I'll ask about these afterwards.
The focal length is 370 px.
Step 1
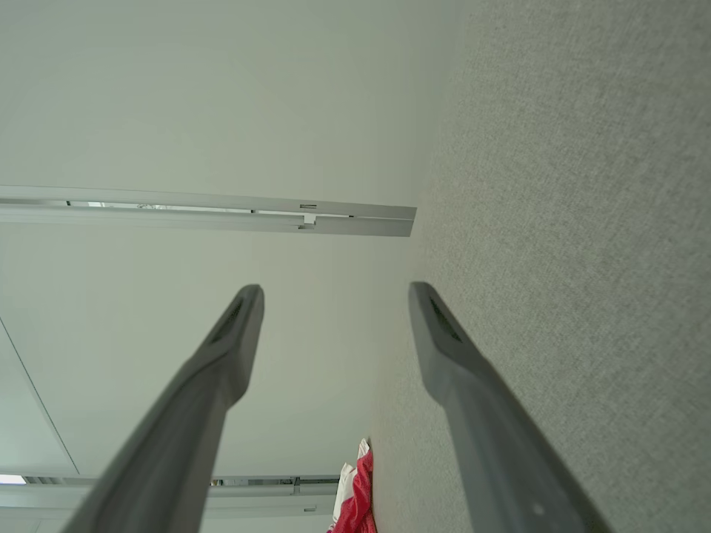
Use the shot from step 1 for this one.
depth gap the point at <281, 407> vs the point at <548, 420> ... 92.0 centimetres
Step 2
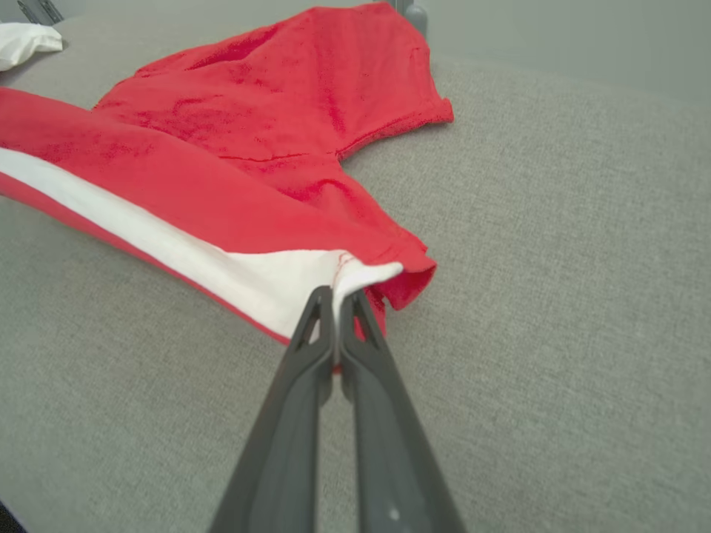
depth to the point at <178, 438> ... 21.0 centimetres
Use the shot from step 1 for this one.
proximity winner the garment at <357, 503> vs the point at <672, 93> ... the point at <672, 93>
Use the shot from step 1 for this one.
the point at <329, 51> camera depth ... 63.5 centimetres
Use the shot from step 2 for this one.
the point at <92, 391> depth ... 22.8 centimetres
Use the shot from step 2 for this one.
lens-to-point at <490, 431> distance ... 19.6 centimetres
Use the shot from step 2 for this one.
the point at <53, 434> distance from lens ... 22.4 centimetres
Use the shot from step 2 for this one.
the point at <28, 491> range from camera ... 21.6 centimetres
